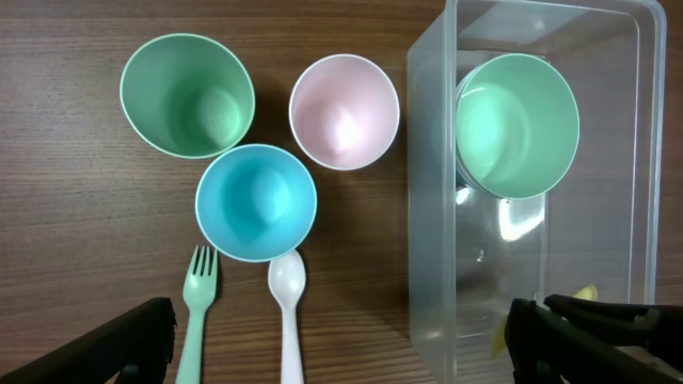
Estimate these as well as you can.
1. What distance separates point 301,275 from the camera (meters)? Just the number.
0.309
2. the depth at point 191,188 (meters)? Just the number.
0.292
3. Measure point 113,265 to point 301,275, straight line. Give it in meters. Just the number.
0.154
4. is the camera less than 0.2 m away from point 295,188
no
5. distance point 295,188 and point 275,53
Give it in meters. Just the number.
0.122
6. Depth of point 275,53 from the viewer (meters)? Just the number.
0.301
